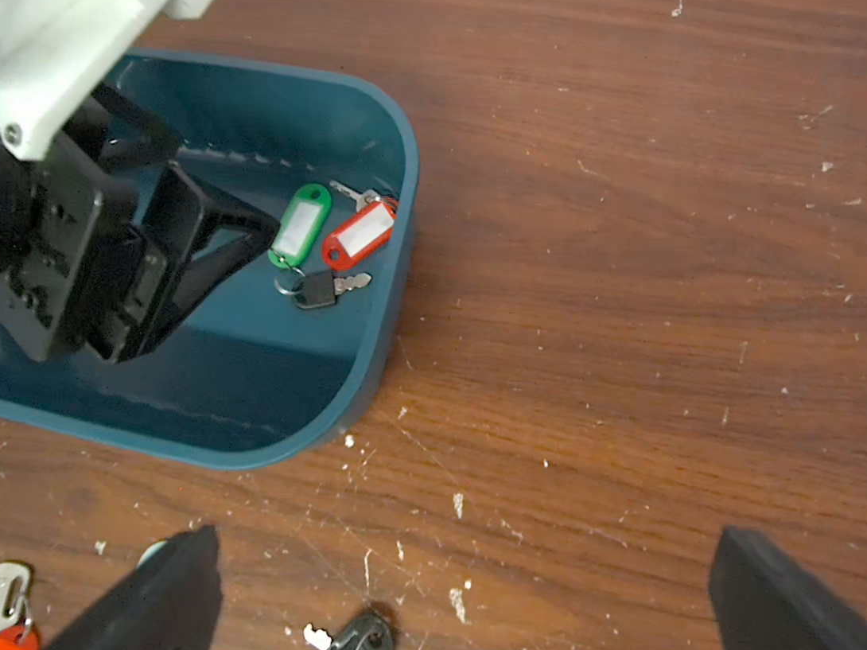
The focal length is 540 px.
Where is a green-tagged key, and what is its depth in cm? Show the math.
Pixel: (305, 212)
Opposite edges: (279, 266), (320, 184)
Apparent span = √((320 − 279)² + (266 − 184)²) = 92 px
Physical span ≈ 4.9 cm
Depth = focal length × physical span ÷ apparent span = 540 × 4.9 ÷ 92 = 28.8 cm
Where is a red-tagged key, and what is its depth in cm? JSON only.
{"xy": [364, 231], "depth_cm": 28.8}
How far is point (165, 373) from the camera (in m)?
0.282
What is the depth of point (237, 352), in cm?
28.2
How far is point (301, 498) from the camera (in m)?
0.254
